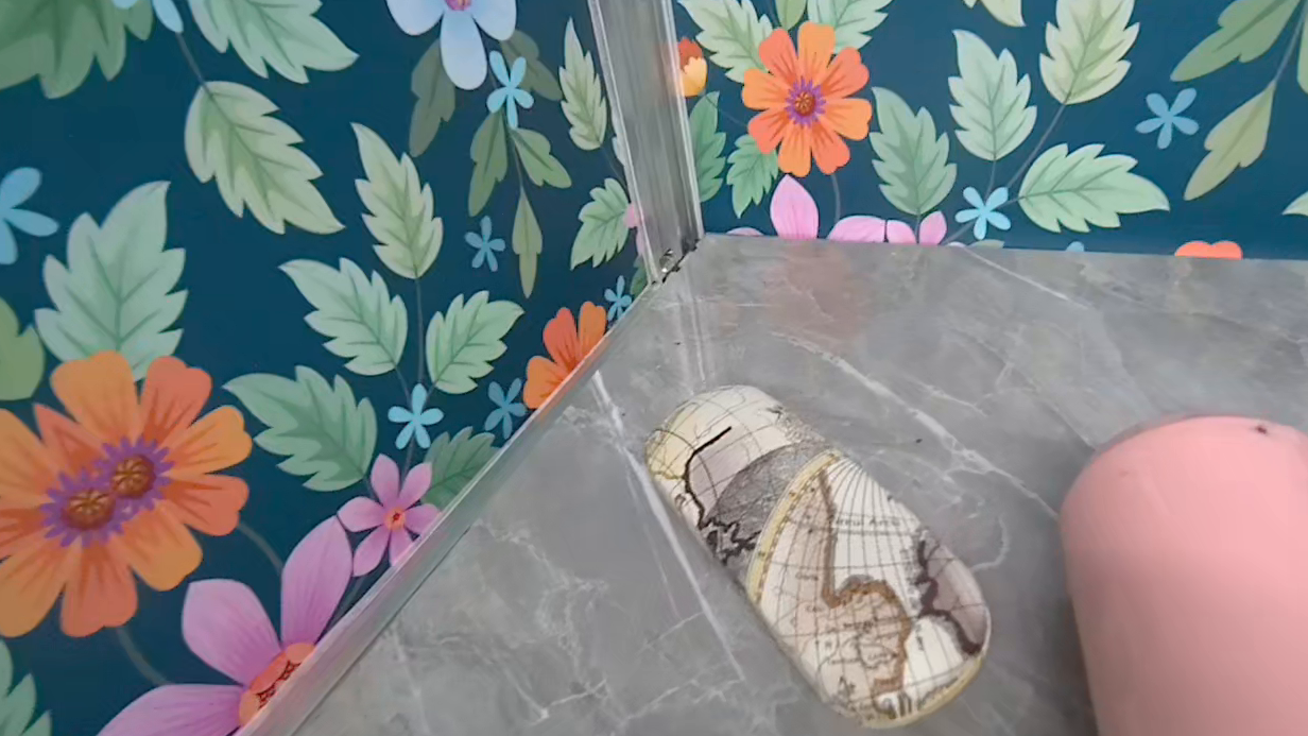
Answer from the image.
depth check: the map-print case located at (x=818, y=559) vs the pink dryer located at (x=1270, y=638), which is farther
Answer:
It's the map-print case.
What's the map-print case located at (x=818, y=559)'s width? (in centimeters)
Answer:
Around 5.9 cm across.
